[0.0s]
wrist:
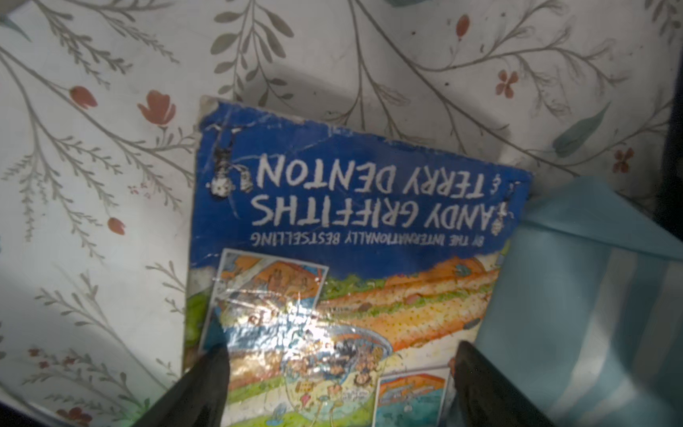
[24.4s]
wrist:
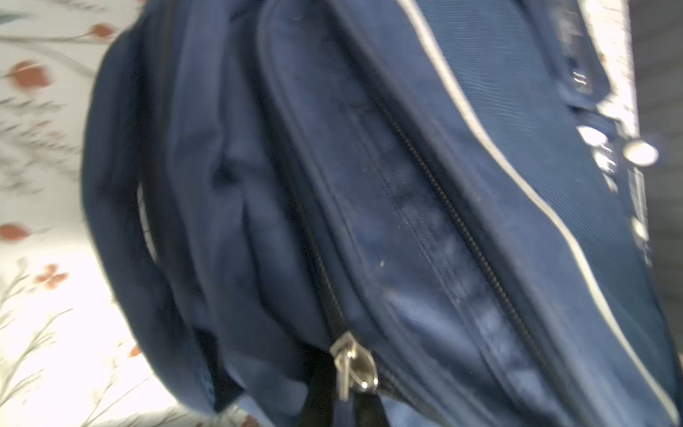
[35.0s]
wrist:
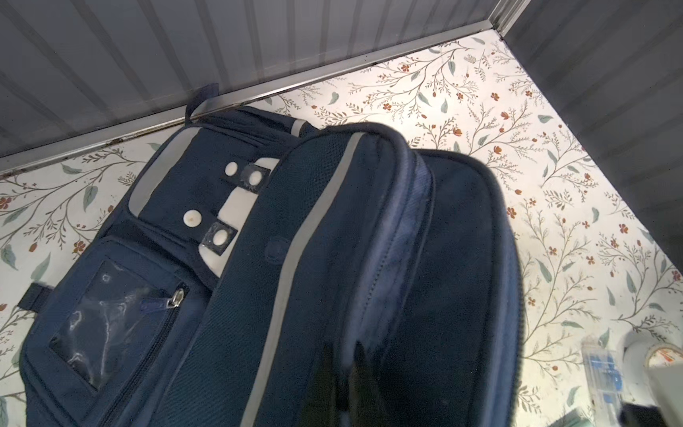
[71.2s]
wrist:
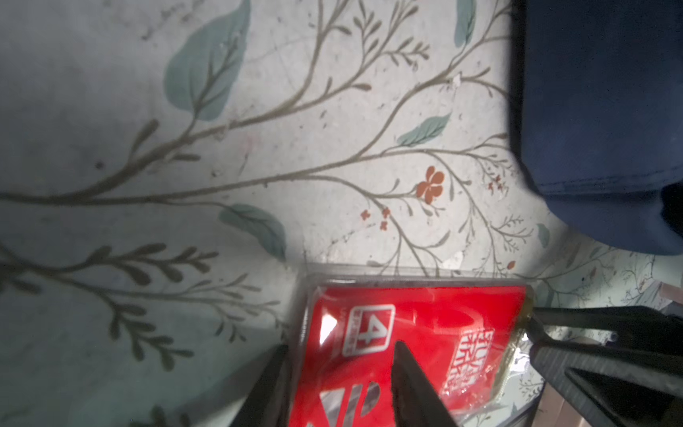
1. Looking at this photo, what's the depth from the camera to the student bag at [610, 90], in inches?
Around 3.6 in
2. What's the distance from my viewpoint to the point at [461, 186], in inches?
Around 4.9 in
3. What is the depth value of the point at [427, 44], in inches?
Around 3.7 in
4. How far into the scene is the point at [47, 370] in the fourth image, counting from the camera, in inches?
Around 2.5 in
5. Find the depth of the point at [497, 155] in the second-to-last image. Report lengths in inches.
Around 17.8 in
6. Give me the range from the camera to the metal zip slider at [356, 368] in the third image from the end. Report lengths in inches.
Around 3.1 in
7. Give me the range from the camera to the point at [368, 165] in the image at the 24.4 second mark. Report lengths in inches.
Around 3.3 in
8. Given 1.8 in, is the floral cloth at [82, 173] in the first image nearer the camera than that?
No
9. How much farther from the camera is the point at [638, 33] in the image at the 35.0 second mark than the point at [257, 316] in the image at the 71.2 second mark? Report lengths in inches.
12.8 in
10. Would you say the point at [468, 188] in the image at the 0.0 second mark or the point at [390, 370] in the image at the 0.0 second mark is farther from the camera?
The point at [390, 370] in the image at the 0.0 second mark
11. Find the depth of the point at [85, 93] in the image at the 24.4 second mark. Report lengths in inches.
Around 5.7 in
